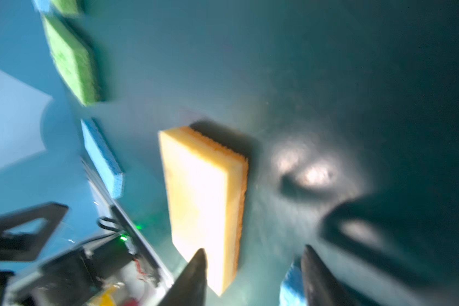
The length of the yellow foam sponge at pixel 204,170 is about 115 millimeters.
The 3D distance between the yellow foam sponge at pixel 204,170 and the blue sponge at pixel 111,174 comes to 281 millimeters.
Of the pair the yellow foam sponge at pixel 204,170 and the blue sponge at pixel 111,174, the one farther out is the blue sponge.
